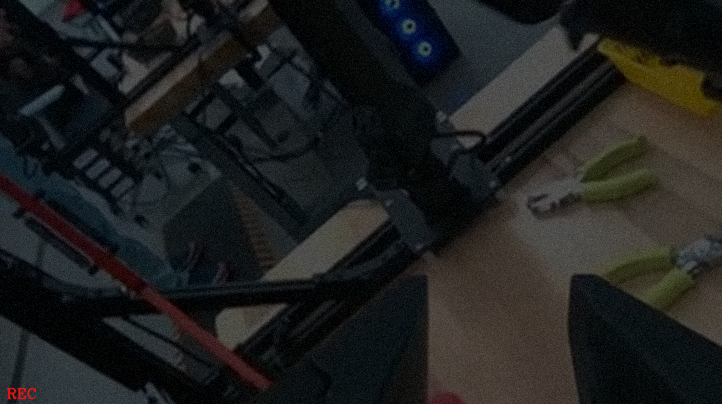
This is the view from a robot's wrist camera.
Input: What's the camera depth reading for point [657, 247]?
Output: roughly 56.3 cm
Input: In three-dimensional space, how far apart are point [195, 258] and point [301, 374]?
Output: roughly 297.2 cm
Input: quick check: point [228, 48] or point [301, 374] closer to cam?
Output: point [301, 374]
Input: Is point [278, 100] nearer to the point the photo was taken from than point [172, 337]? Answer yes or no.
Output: no
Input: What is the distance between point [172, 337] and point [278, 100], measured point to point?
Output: roughly 253.1 cm
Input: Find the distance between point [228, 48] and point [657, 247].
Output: roughly 152.2 cm
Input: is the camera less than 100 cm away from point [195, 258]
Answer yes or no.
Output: no
